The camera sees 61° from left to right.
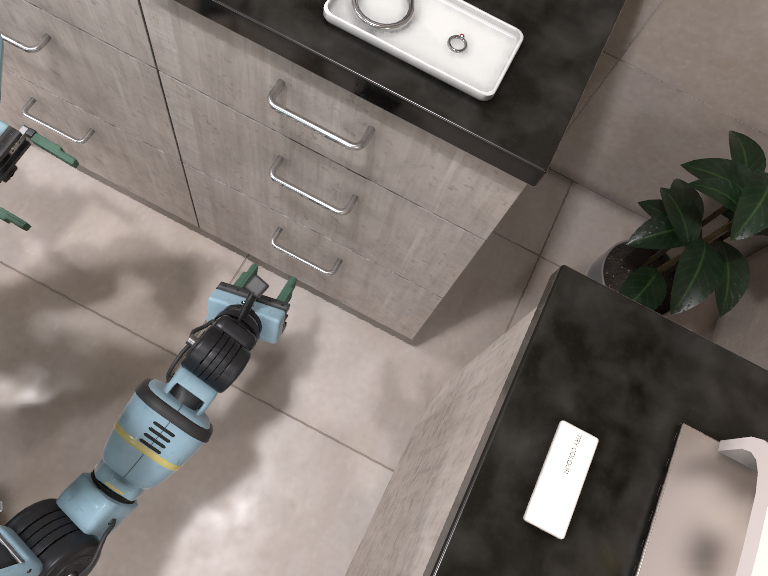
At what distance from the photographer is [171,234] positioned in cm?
146.9

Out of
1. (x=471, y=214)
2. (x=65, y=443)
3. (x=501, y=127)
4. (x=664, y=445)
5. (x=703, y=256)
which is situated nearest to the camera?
(x=664, y=445)

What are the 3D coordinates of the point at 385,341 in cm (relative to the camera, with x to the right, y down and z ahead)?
(0.3, 11.9, 146.2)

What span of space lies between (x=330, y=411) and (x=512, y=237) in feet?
2.000

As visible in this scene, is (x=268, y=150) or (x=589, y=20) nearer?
(x=589, y=20)

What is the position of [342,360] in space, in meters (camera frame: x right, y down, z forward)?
(-0.091, 0.158, 1.433)

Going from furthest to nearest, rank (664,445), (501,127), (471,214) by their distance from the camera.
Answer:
(471,214) → (501,127) → (664,445)

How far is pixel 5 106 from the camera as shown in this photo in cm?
127.4

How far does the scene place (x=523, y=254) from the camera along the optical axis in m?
1.587

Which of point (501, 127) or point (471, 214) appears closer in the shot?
point (501, 127)

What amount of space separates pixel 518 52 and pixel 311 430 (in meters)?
0.910

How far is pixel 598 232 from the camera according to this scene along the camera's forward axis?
164.0 centimetres

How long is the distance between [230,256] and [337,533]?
0.635 metres

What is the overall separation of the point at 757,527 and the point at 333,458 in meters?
0.941

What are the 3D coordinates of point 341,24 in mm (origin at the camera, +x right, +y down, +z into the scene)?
(-44, -274, 682)

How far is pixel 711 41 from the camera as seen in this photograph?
46.33 inches

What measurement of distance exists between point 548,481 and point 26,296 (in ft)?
3.934

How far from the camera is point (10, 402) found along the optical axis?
4.275ft

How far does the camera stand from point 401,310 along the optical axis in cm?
123.7

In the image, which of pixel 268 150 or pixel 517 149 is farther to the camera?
pixel 268 150

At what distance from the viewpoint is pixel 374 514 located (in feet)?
4.026

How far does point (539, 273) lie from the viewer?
1577 millimetres

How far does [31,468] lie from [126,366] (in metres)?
0.255
